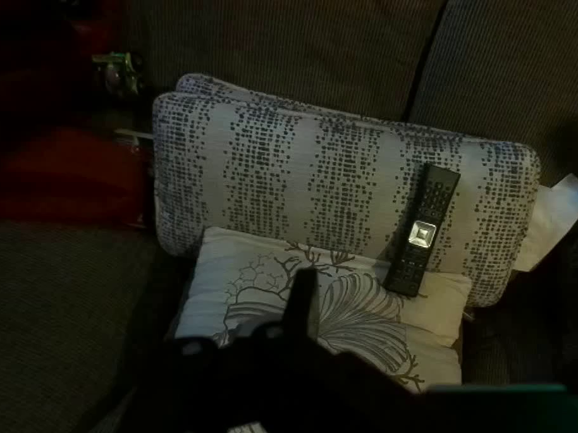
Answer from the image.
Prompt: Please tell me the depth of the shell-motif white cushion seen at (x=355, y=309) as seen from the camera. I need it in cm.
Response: Approx. 66.1cm.

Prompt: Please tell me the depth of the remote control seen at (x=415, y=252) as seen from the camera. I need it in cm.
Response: Approx. 65.2cm.

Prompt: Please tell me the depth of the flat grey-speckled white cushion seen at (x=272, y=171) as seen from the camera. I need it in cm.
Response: Approx. 64.2cm.

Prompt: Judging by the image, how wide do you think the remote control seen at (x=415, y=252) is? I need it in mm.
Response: Approx. 47mm.

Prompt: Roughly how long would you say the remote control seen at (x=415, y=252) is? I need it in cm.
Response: Approx. 18.9cm.

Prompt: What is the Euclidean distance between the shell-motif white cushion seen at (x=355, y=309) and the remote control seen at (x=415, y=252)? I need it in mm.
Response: Approx. 118mm.

